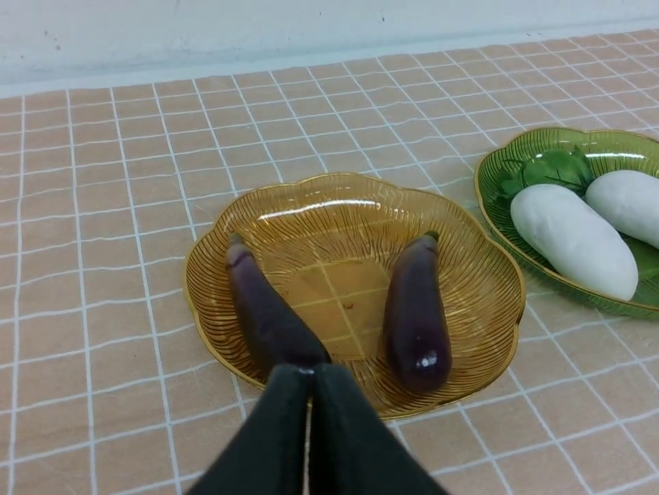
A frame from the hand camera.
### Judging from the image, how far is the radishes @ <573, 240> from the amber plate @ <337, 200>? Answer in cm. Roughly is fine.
19 cm or so.

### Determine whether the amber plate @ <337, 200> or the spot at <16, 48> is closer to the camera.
Going with the amber plate @ <337, 200>.

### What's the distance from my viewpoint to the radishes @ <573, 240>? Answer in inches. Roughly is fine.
20 in, roughly.

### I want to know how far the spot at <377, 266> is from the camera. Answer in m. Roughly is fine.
0.51 m, roughly.

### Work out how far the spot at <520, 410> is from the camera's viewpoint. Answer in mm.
Roughly 423 mm from the viewpoint.

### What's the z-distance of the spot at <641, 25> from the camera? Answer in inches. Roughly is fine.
That's 35 in.

